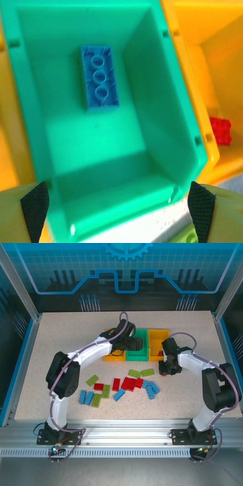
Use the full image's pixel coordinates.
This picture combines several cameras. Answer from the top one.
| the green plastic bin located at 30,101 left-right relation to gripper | Left |
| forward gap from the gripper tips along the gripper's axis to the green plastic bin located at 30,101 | 4.2 centimetres |
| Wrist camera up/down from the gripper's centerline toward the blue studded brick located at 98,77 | Up |
